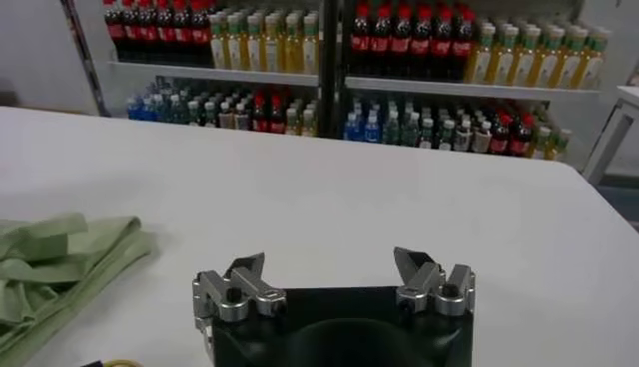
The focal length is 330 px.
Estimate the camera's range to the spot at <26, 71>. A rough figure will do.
Estimated at 84 inches.
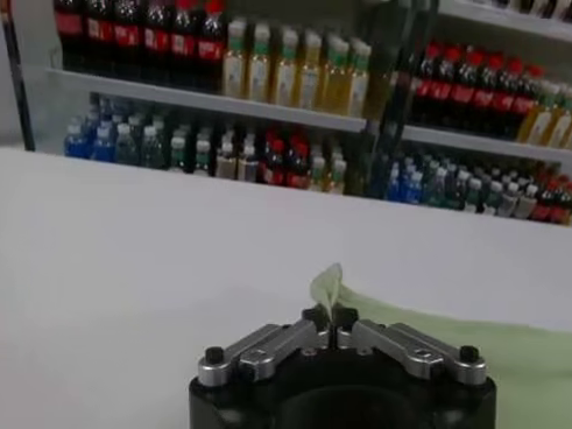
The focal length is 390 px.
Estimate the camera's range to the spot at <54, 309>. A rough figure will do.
Estimated at 10 inches.
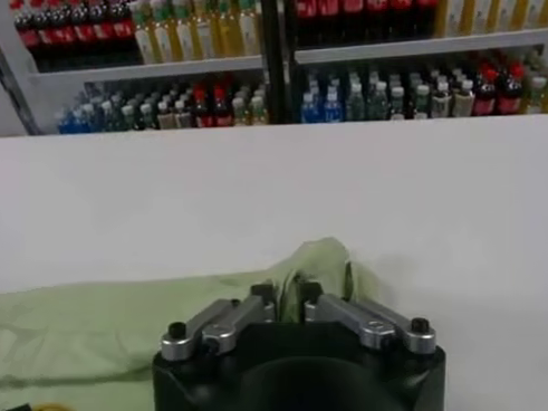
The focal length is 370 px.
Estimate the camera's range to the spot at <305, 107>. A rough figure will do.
Estimated at 50 inches.
